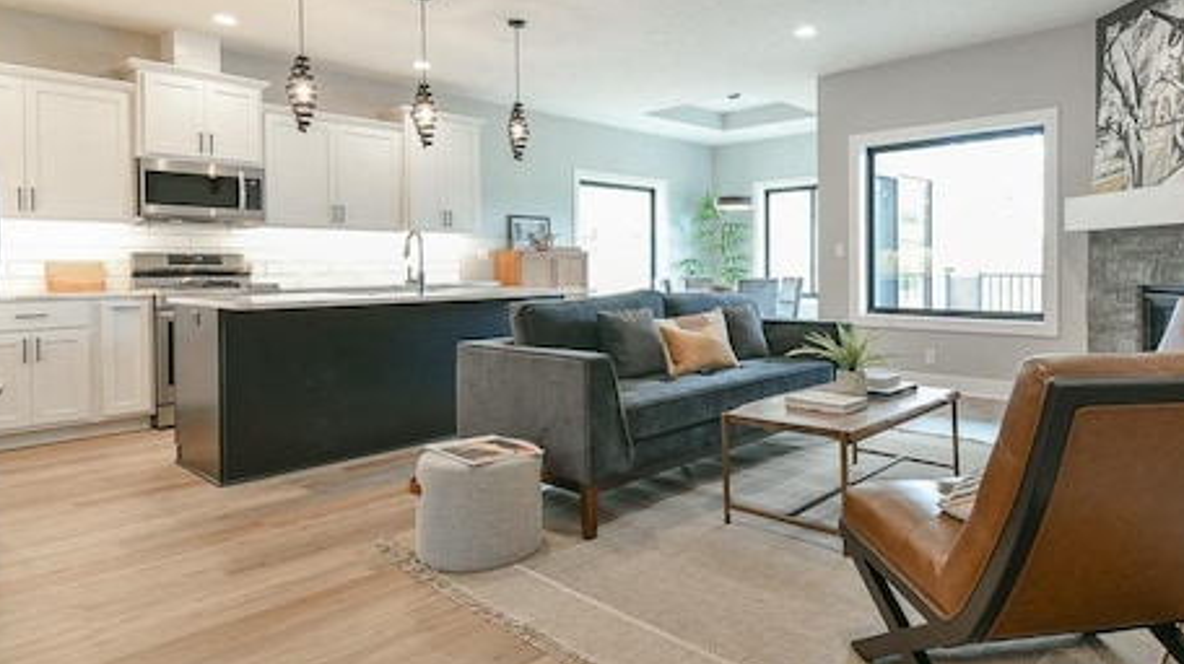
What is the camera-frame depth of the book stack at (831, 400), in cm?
311.3
